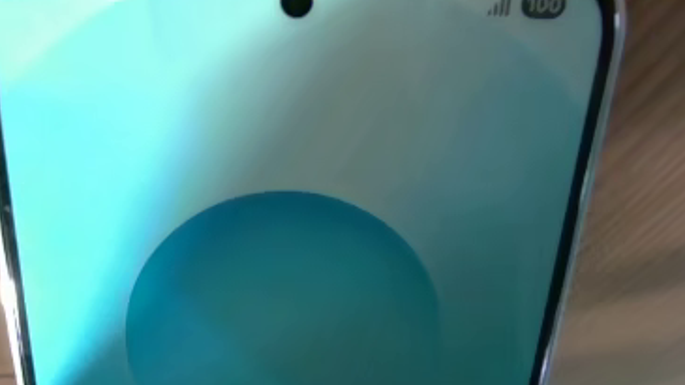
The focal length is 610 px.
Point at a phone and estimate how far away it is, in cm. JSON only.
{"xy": [291, 123], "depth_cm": 6.8}
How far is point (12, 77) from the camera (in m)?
0.07
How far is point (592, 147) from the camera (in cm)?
7.0
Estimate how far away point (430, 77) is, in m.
0.07
